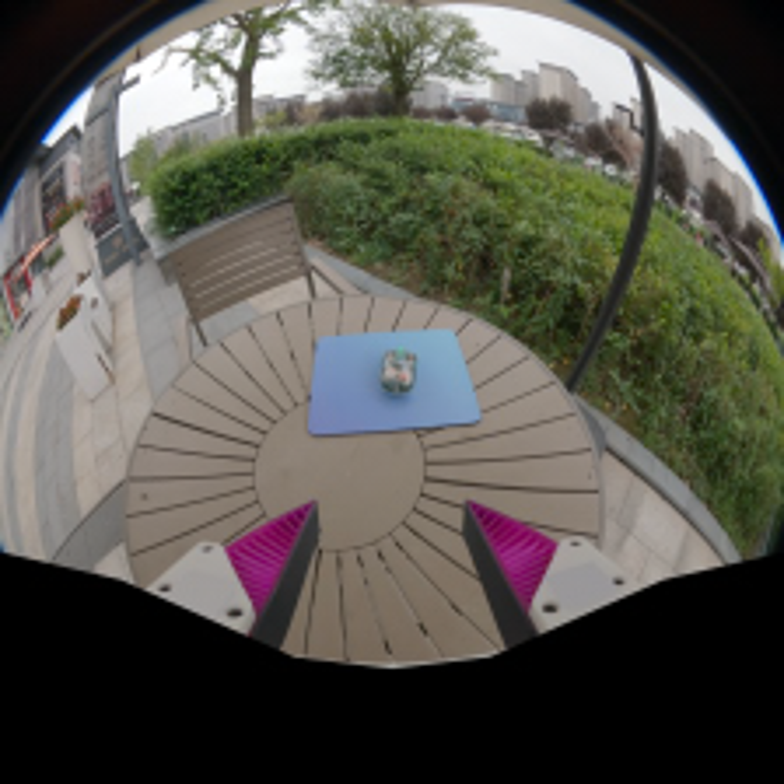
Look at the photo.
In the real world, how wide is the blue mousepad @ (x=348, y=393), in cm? Around 25.8 centimetres across.
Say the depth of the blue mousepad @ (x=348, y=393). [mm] It's 488 millimetres away.
